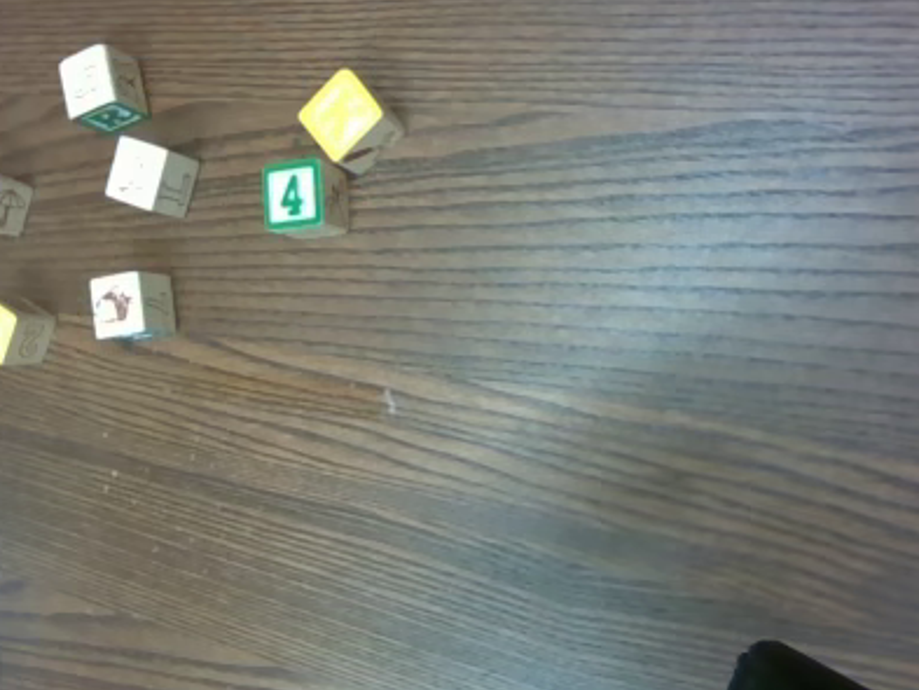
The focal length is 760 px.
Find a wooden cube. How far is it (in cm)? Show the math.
Position in the image: (307, 202)
Endpoints: (265, 197), (347, 197)
Span in the image = 347 - 265 = 82 px
Actual span: about 3.8 cm
Depth = focal length * actual span / span in the image = 760 * 3.8 / 82 = 35.2 cm
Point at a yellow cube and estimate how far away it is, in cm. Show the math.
Position in the image: (354, 125)
Endpoints: (321, 92), (378, 155)
Span in the image = sqrt((378 - 321)^2 + (155 - 92)^2) = 85 px
Actual span: about 3.6 cm
Depth = focal length * actual span / span in the image = 760 * 3.6 / 85 = 32.2 cm
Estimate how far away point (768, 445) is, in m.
0.300
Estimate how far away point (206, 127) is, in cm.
38.8
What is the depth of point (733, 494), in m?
0.306
